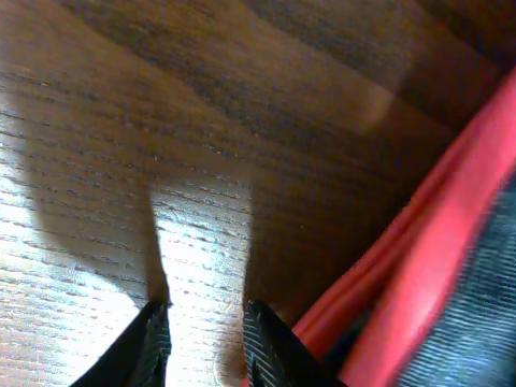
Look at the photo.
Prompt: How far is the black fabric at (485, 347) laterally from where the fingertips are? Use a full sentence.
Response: The arm's lateral step to align the jaws with the black fabric at (485, 347) is 3.2 in right.

